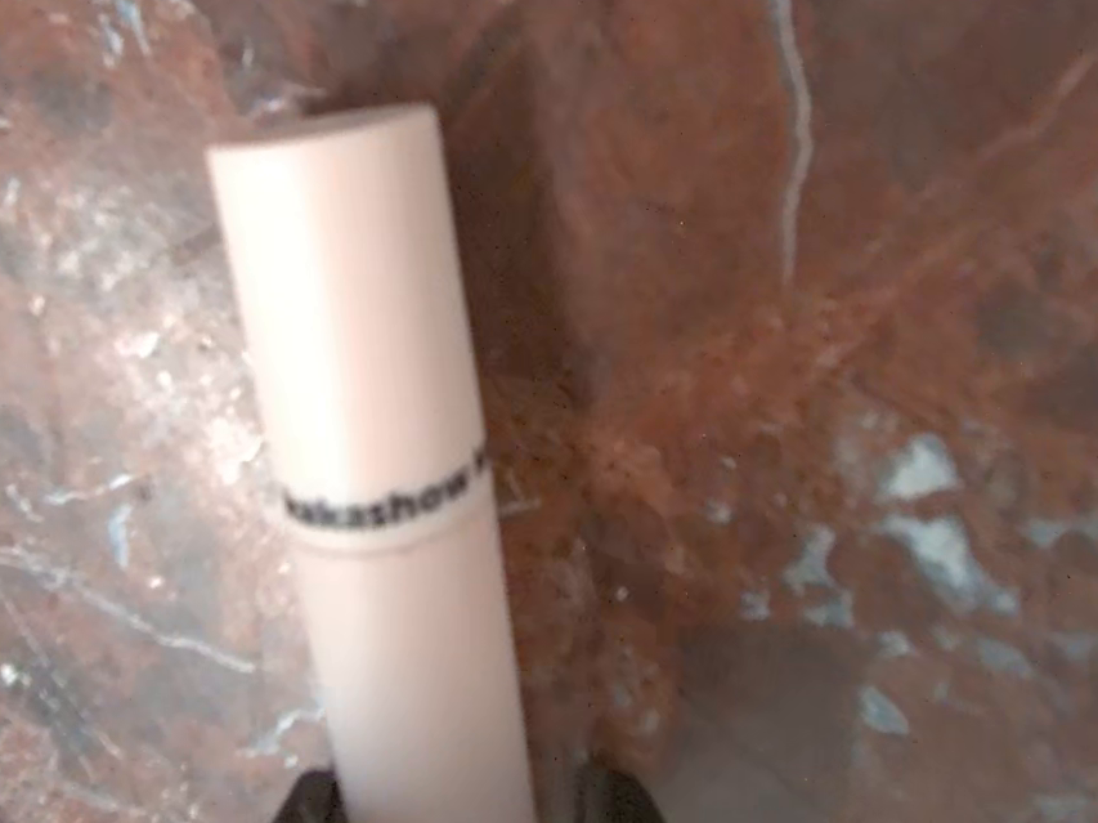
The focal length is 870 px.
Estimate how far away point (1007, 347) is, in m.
0.076
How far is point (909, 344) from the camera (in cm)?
7.7
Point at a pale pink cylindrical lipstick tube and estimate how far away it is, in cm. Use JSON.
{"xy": [391, 527], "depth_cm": 7.0}
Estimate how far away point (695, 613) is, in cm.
8.8
